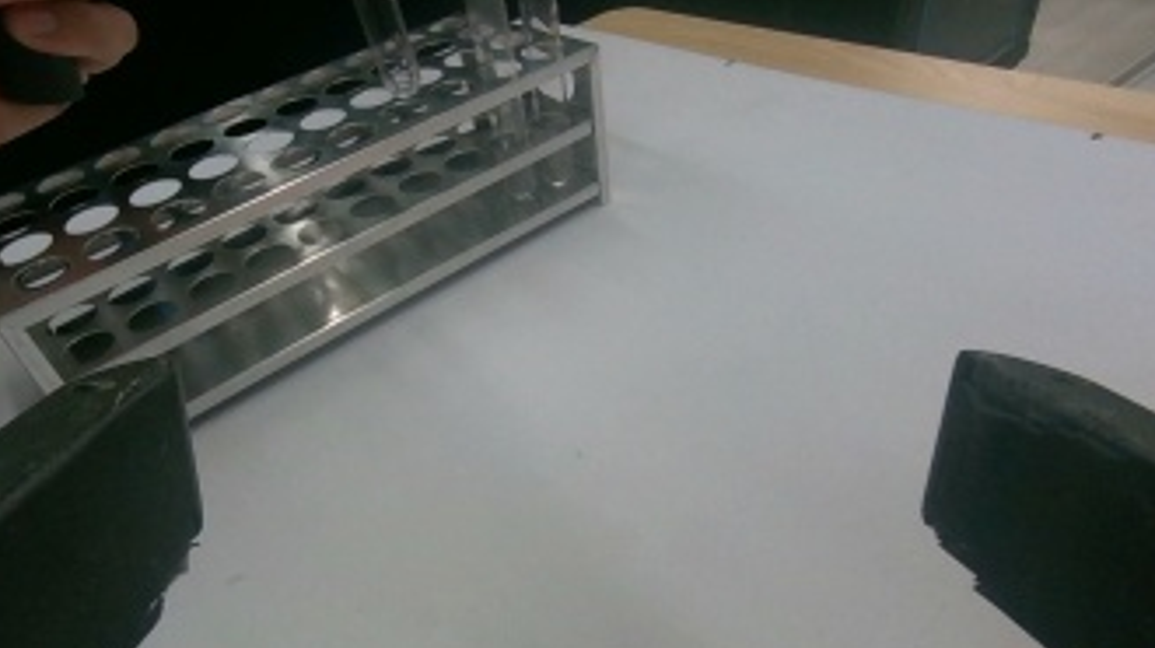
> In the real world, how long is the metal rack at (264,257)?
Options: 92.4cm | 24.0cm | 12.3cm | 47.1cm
24.0cm
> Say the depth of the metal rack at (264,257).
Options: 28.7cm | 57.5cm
28.7cm
